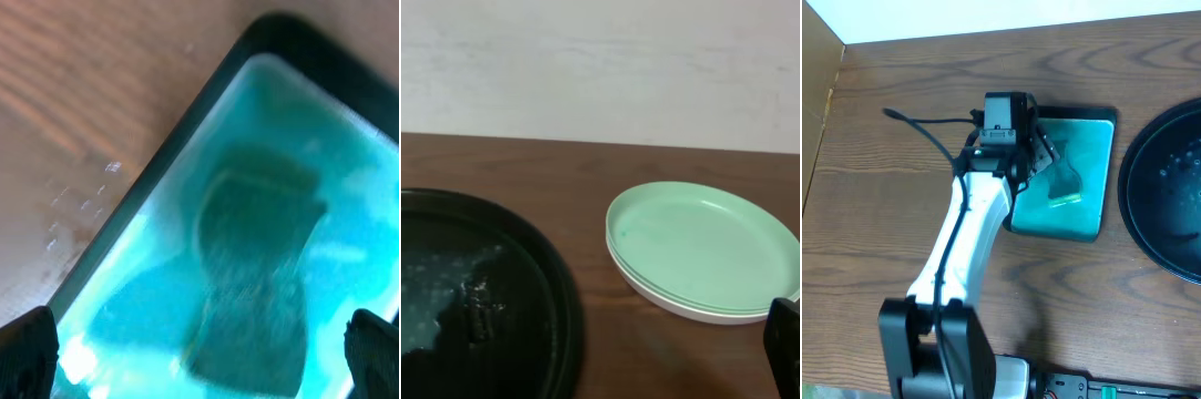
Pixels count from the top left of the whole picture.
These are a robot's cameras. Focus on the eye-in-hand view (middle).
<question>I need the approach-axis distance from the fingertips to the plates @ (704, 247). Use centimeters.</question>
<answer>25.4 cm or so.</answer>
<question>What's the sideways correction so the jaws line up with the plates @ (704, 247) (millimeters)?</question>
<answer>It comes to 133 mm right.</answer>
